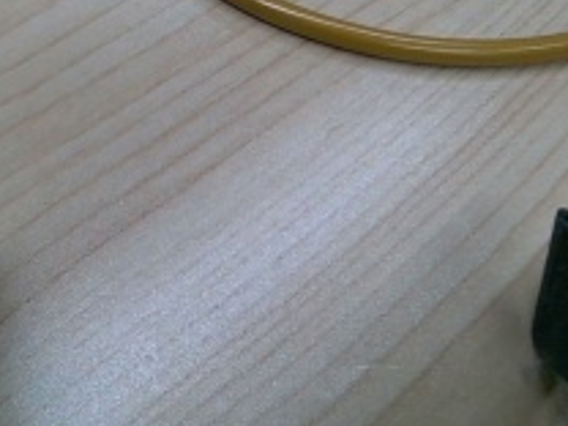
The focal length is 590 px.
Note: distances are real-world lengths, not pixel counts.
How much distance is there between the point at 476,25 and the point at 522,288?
0.066 meters

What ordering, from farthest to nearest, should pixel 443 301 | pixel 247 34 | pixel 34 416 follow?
1. pixel 247 34
2. pixel 443 301
3. pixel 34 416

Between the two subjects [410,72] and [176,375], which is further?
[410,72]

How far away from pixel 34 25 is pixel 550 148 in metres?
0.120

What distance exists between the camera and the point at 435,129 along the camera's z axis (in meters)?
0.138

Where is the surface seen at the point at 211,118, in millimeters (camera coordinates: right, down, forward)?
(-16, -21, 128)

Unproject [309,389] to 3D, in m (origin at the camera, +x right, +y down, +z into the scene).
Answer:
(0.004, 0.032, 0.109)

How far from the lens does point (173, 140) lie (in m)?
0.124

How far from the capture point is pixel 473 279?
0.124 meters

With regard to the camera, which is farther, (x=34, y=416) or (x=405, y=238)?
(x=405, y=238)

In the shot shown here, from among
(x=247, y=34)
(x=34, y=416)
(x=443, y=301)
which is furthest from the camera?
(x=247, y=34)

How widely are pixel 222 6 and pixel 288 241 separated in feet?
0.209

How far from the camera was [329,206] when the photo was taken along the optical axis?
126mm

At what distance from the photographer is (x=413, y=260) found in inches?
4.87

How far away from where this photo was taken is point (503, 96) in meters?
0.144

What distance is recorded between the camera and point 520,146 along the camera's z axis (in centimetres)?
13.9

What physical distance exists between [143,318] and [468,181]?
7.4 cm

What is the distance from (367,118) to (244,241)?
0.135 ft

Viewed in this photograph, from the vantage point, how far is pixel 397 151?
13.4 cm

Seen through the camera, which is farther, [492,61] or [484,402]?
[492,61]

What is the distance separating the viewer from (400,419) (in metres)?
0.110

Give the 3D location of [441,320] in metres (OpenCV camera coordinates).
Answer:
(0.029, 0.020, 0.119)

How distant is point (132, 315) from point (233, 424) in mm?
27
